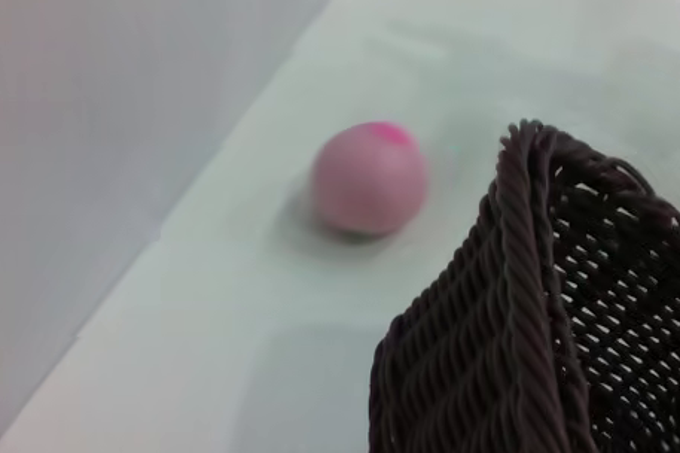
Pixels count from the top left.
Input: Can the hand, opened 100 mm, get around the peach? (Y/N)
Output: Y.
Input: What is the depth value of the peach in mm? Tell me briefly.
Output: The peach lies at roughly 478 mm from the camera.
